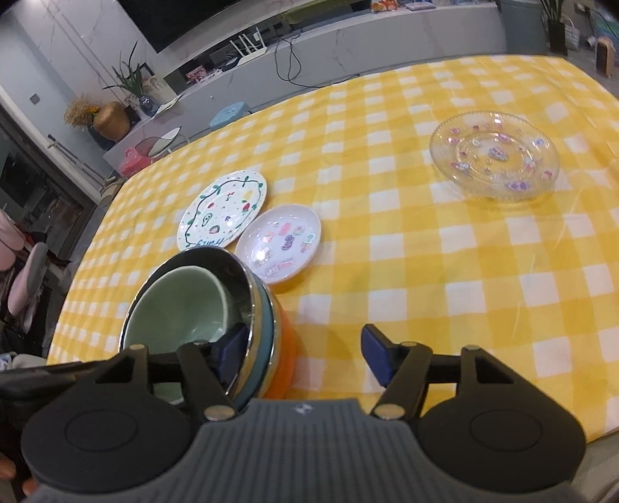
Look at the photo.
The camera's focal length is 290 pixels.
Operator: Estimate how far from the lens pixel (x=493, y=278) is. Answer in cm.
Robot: 19.6 cm
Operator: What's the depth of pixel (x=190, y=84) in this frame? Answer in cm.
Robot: 179.1 cm
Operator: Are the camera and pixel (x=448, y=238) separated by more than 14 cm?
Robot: Yes
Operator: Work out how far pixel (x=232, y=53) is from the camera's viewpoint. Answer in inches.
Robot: 61.2 in
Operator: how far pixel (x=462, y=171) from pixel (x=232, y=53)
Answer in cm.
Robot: 194.9 cm
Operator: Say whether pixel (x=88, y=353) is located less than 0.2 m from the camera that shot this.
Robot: No
